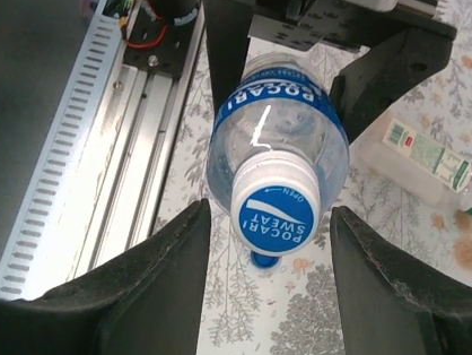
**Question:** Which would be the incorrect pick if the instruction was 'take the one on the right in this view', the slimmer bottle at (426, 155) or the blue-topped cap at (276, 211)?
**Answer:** the blue-topped cap

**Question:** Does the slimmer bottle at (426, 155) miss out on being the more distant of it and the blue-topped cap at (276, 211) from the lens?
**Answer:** no

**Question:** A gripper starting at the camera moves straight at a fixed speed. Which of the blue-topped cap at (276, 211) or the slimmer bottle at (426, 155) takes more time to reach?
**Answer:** the slimmer bottle

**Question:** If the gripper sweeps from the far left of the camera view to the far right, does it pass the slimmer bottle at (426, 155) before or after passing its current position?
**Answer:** after

